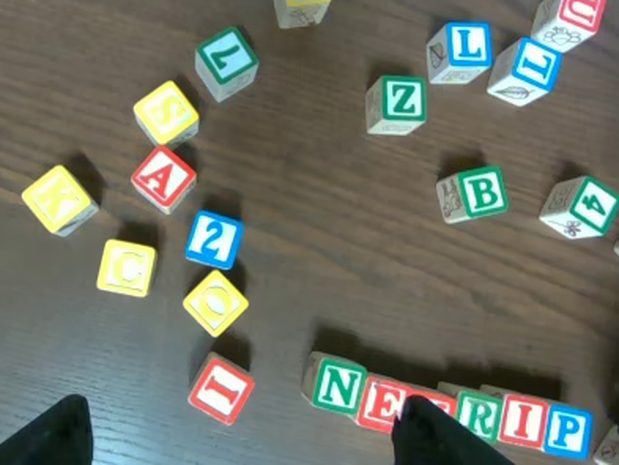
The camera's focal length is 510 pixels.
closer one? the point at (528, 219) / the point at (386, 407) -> point at (386, 407)
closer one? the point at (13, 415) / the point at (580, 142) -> point at (13, 415)
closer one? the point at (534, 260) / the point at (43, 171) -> point at (43, 171)
